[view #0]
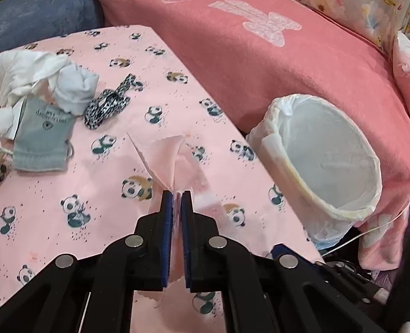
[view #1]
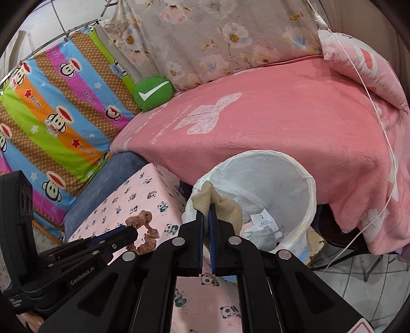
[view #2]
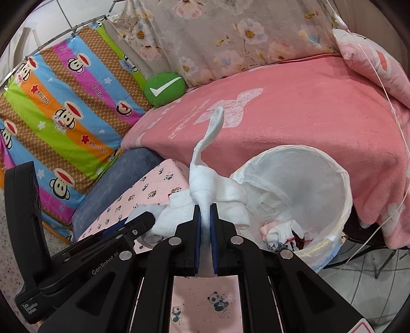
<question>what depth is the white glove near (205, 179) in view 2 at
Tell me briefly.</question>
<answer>0.149 meters from the camera.</answer>
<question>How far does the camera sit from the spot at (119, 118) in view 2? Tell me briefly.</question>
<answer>About 1.045 meters.</answer>
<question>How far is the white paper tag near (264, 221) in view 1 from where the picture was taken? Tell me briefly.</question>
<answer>0.426 meters or so.</answer>
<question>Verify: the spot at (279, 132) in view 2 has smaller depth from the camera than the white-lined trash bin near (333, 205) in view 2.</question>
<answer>Nope</answer>
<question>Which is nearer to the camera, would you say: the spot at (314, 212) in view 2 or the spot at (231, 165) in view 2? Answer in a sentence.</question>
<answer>I'd say the spot at (314, 212) in view 2.</answer>
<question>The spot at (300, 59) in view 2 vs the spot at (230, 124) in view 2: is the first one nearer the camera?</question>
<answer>Nope</answer>
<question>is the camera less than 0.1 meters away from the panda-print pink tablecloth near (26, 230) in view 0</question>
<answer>Nope</answer>
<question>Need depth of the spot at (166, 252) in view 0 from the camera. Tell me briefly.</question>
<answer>Approximately 0.079 meters.</answer>
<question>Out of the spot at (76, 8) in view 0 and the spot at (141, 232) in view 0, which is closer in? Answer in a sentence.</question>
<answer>The spot at (141, 232) in view 0 is nearer the lens.</answer>
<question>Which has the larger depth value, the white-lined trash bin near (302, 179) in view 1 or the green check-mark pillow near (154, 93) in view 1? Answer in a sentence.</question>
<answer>The green check-mark pillow is farther.</answer>
